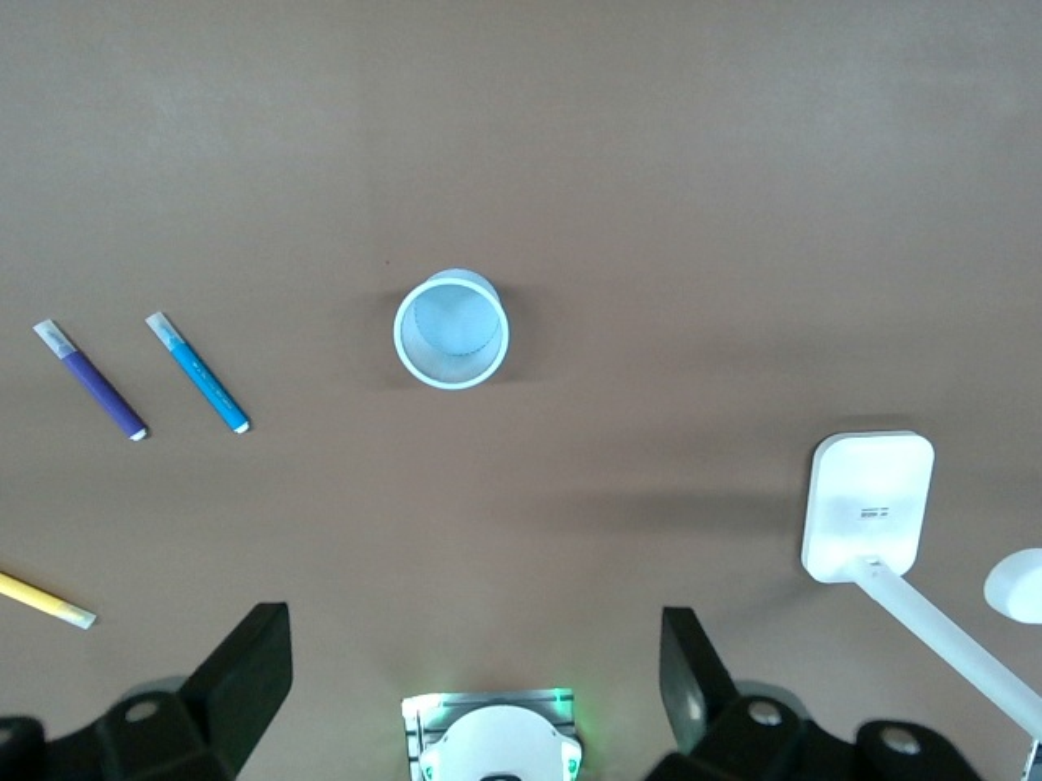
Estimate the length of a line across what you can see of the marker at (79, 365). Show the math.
Real span ≈ 13.4 cm
Opposite edges: (41, 322), (142, 437)
Span in the image = √((142 − 41)² + (437 − 322)²) = 153 px
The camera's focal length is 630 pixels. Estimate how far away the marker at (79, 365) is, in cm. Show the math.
Distance from the camera = focal length × real span / span in the image = 630 × 13.4 / 153 = 55.2 cm
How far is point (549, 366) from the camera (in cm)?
60.8
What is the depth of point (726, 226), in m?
0.575
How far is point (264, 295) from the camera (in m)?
0.577
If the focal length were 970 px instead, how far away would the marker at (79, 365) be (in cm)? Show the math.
Distance from the camera = focal length × real span / span in the image = 970 × 13.4 / 153 = 85.0 cm
